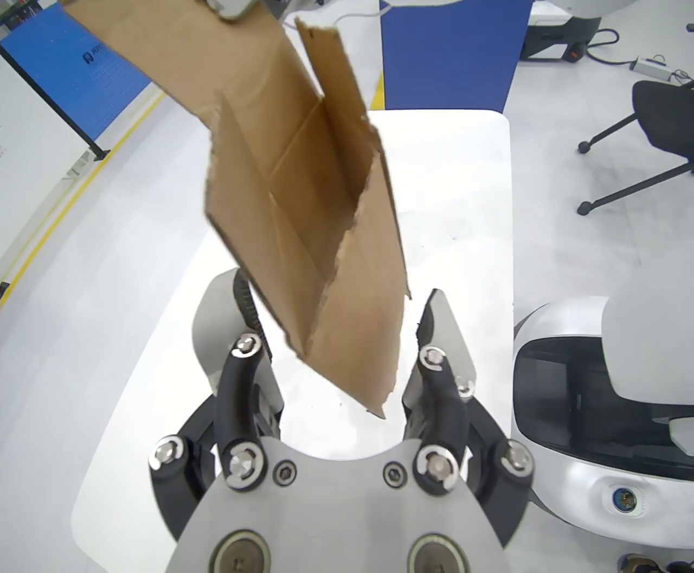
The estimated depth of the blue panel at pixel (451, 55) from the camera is 1136 mm.
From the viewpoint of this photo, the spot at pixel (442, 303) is 113 mm away.
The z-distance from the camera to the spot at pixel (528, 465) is 67 mm.
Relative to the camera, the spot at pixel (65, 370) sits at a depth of 1264 mm.
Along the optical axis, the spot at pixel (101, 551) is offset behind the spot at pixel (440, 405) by 243 mm.
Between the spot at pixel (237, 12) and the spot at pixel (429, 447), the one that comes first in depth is the spot at pixel (429, 447).
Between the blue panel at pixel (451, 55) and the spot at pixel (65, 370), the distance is 2480 mm.
